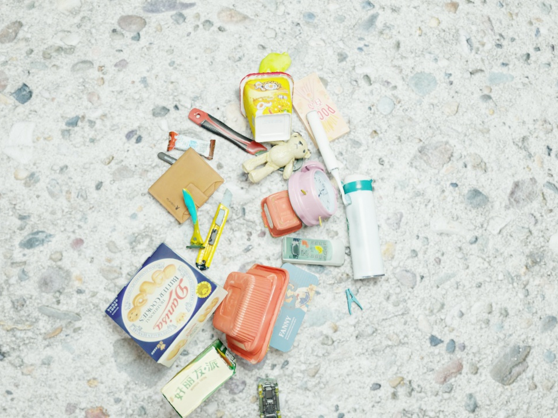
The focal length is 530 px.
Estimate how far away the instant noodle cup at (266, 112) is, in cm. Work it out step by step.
Edges: (266, 72), (266, 142)
Physical size parallel to the image plane ≈ 14.7 cm
Apparent size = 142 - 72 = 70 px
Depth = focal length * physical size / apparent size = 530 * 14.7 / 70 = 111.3 cm
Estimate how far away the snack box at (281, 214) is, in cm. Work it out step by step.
Edges: (270, 194), (288, 234)
Physical size parallel to the image plane ≈ 9.1 cm
Apparent size = sqrt((288 - 270)^2 + (234 - 194)^2) = 44 px
Depth = focal length * physical size / apparent size = 530 * 9.1 / 44 = 109.6 cm
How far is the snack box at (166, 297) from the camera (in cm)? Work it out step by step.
Edges: (196, 267), (135, 342)
Physical size parallel to the image plane ≈ 18.9 cm
Apparent size = sqrt((196 - 135)^2 + (342 - 267)^2) = 97 px
Depth = focal length * physical size / apparent size = 530 * 18.9 / 97 = 103.3 cm
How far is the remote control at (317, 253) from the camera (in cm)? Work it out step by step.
Edges: (282, 249), (345, 253)
Physical size parallel to the image plane ≈ 13.6 cm
Apparent size = sqrt((345 - 282)^2 + (253 - 249)^2) = 63 px
Depth = focal length * physical size / apparent size = 530 * 13.6 / 63 = 114.4 cm
